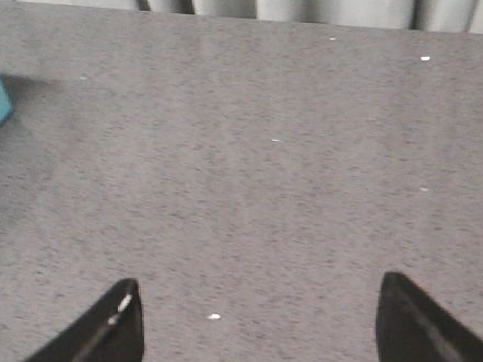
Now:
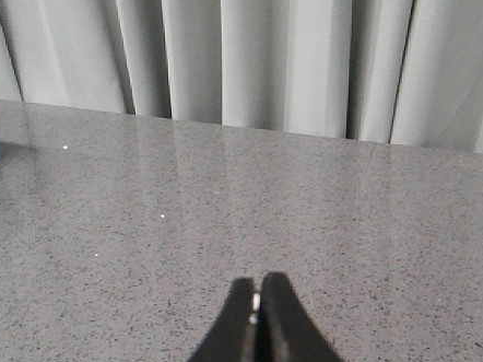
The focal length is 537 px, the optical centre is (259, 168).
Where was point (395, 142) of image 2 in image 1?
[475, 31]
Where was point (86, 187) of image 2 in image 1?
[124, 143]
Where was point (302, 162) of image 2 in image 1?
[367, 78]
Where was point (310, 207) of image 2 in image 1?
[390, 154]
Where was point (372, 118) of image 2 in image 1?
[448, 4]
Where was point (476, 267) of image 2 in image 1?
out of view
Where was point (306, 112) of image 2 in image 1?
out of view
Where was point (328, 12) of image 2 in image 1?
out of view
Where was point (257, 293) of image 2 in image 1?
on the gripper
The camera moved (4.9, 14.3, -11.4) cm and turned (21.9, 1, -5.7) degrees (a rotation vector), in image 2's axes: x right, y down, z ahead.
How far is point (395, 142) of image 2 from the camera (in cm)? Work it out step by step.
Same point in image 1: (475, 31)
Lens distortion: small
Corrected for the turn = (475, 31) rotated by (-21.9, -1, 5.7) degrees = (463, 261)
Disparity in y = 261 - 142 = 119 px
Pixels from centre = 261 - 168 = 93 px
Depth = (focal length · move down - pixels from centre · move ahead) / disparity = (537 · 14.3 - 93 · (-11.4)) / 119 = (7679.1 - (-1060.2)) / 119 = 8739.3 / 119 = 73.4 cm
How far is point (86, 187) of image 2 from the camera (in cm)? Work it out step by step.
Same point in image 1: (124, 143)
Lens distortion: small
Corrected for the turn = (124, 143) rotated by (-21.9, -1, 5.7) degrees = (99, 340)
Disparity in y = 340 - 187 = 153 px
Pixels from centre = 340 - 168 = 172 px
Depth = (focal length · move down - pixels from centre · move ahead) / disparity = (537 · 14.3 - 172 · (-11.4)) / 153 = (7679.1 - (-1960.8)) / 153 = 9639.9 / 153 = 63.0 cm
